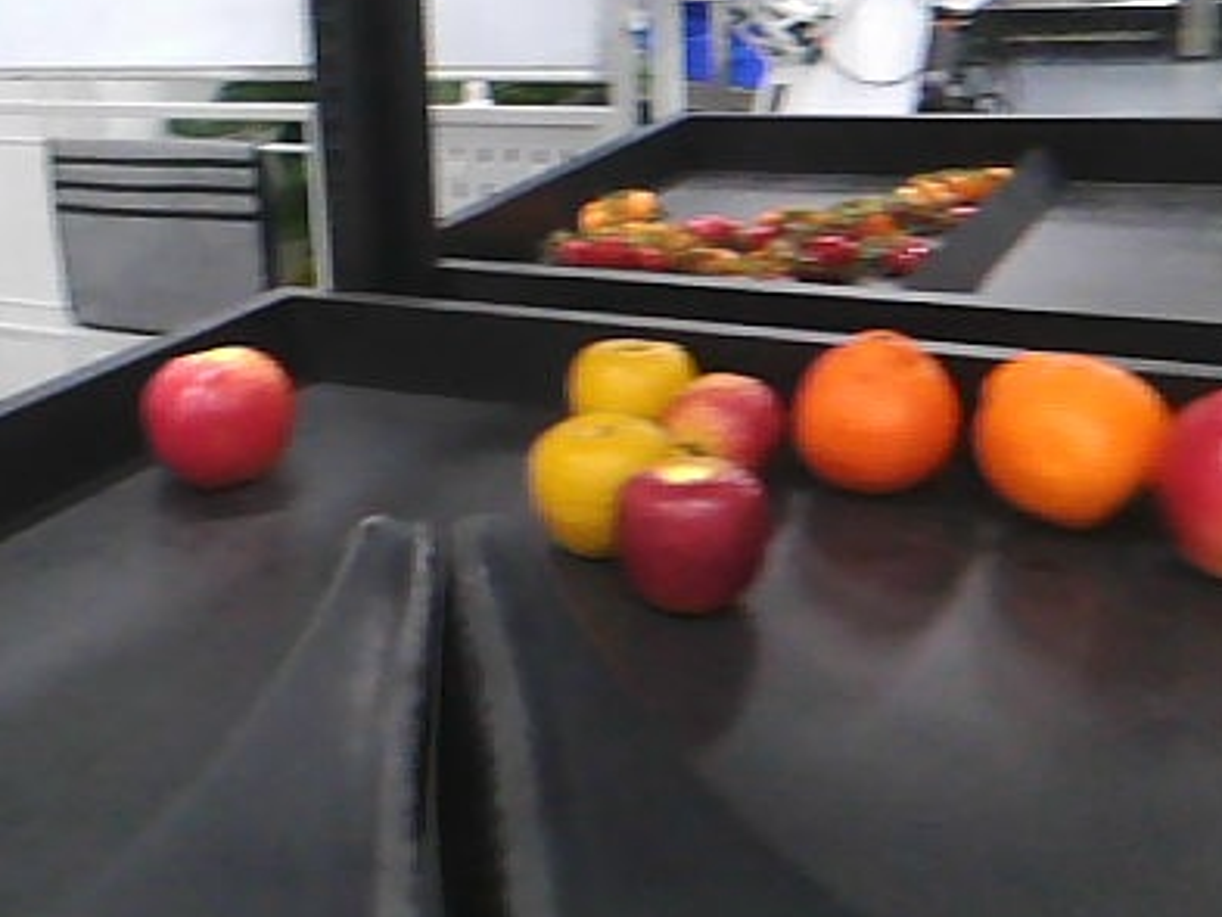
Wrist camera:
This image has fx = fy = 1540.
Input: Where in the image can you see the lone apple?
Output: (x=222, y=411)
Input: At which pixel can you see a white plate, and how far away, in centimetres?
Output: not found
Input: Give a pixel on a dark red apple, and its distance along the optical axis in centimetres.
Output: (x=691, y=533), 76.5 cm
